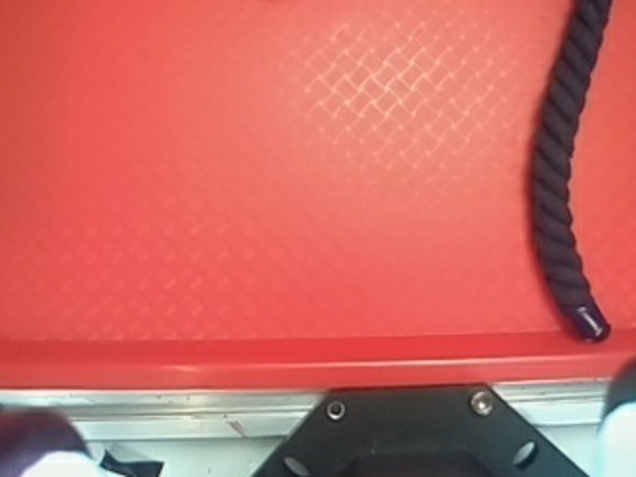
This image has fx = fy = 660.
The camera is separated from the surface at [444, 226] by 29.3 centimetres.
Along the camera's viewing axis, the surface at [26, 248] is 30.3 centimetres out.
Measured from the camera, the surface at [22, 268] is 30.3 centimetres away.
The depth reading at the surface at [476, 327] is 29.0 centimetres.
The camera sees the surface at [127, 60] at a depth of 30.3 centimetres.
